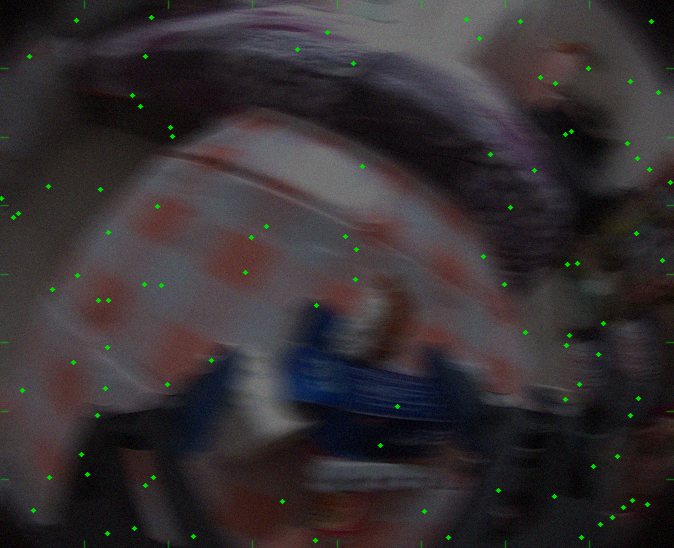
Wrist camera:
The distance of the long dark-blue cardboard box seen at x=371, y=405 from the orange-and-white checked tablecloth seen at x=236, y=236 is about twenty-one centimetres.
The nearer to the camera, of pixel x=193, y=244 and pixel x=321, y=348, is pixel x=321, y=348.
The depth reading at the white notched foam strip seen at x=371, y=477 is fifteen centimetres.
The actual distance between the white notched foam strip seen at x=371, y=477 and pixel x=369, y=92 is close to forty-nine centimetres.
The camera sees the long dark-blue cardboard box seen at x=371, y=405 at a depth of sixteen centimetres.
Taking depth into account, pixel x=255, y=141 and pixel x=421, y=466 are forty-four centimetres apart.
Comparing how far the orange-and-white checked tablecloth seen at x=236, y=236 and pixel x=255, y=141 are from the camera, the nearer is the orange-and-white checked tablecloth seen at x=236, y=236.
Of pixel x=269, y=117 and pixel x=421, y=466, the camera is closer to pixel x=421, y=466.
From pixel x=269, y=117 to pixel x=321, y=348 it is thirty-eight centimetres.
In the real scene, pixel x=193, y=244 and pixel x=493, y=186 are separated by forty-seven centimetres, point to point.
